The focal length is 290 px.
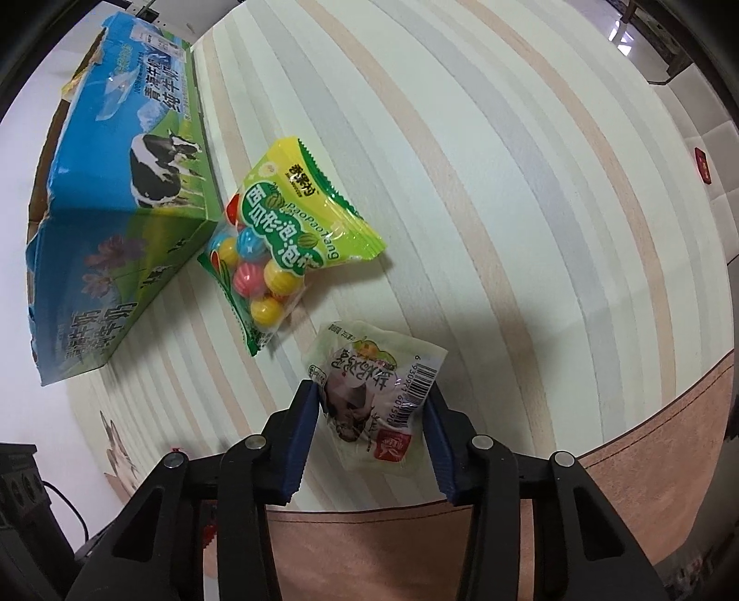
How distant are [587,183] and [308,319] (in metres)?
0.153

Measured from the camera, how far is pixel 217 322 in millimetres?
152

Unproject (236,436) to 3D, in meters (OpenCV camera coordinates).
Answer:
(-0.088, 0.082, 0.162)

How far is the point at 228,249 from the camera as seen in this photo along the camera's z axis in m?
0.120

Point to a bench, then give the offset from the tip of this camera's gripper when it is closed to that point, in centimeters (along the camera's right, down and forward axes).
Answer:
[485, 162], offset (5.1, -10.4, -2.0)

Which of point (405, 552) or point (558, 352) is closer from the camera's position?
point (558, 352)

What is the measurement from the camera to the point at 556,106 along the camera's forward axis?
9.2cm

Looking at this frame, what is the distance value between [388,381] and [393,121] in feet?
0.392

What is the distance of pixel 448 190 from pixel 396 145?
0.109 feet

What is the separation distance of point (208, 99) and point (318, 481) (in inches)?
11.12

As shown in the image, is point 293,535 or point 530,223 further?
point 293,535

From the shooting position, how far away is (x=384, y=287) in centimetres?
13.0

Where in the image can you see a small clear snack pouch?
(379, 393)

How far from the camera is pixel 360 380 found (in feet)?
0.363

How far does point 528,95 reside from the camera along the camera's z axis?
0.314ft

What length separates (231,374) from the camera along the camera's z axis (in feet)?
0.505

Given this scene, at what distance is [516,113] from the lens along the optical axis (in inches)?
3.93

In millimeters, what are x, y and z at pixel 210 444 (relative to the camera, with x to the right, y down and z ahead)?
(-120, 101, 176)
